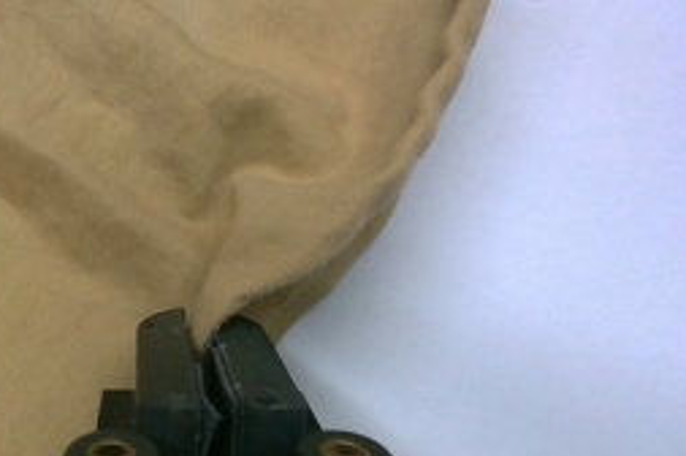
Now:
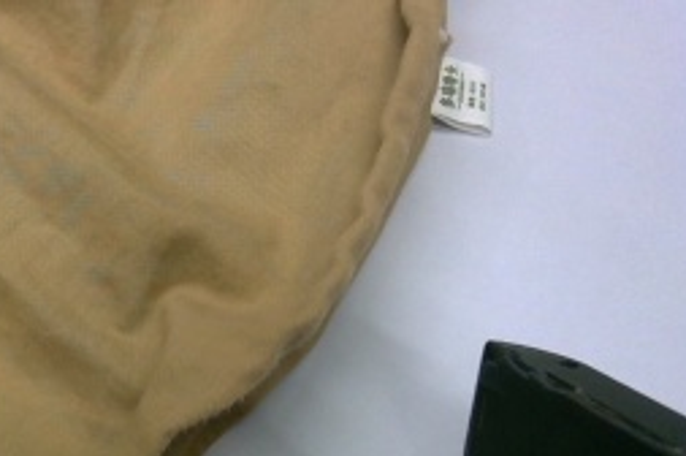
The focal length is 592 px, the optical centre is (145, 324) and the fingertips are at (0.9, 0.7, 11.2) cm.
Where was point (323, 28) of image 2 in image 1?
out of view
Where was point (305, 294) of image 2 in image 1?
[385, 155]
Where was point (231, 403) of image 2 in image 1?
[312, 268]
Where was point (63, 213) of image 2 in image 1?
[112, 86]
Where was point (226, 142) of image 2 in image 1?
[277, 6]
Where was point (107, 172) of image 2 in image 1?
[162, 35]
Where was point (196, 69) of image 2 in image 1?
out of view
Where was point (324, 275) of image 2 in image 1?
[406, 129]
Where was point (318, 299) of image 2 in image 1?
[404, 152]
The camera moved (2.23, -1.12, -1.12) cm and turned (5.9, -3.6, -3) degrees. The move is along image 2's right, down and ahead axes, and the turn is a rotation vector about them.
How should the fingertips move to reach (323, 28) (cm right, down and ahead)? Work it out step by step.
Match in image 1: out of view, so can't triangulate
Depth ≈ 16.6 cm
Right of the camera = (x - centre x) * depth / focal length = (323 - 145) * 16.6 / 592 = 5.0 cm
Down from the camera = (y - centre y) * depth / focal length = (28 - 324) * 16.6 / 592 = -8.3 cm
From the fingertips = (right, down, depth) - fingertips = (5.0, -8.3, 16.6) - (0.9, 0.7, 11.2) = (4.1, -9.0, 5.4) cm
Between the fingers? no
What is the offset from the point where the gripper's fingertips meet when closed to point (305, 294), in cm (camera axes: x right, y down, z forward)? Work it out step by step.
Match in image 1: (385, 155)
Lens distortion: small
Without the rotation = (385, 155) rotated by (-5.9, 3.6, 3) degrees = (430, 229)
Disparity in x = 430 - 305 = 125 px
Pixels from centre = 430 - 145 = 285 px
Depth = (focal length * move right - pixels from centre * move ahead) / disparity = (592 * 2.23 - 285 * (-1.12)) / 125 = (1320.16 - (-319.2)) / 125 = 1639.36 / 125 = 13.1 cm
Right of the camera = (x - centre x) * depth / focal length = (305 - 145) * 13.1 / 592 = 3.5 cm
Down from the camera = (y - centre y) * depth / focal length = (294 - 324) * 13.1 / 592 = -0.7 cm
From the fingertips = (right, down, depth) - fingertips = (3.5, -0.7, 13.1) - (0.9, 0.7, 11.2) = (2.6, -1.4, 1.9) cm
Between the fingers? no
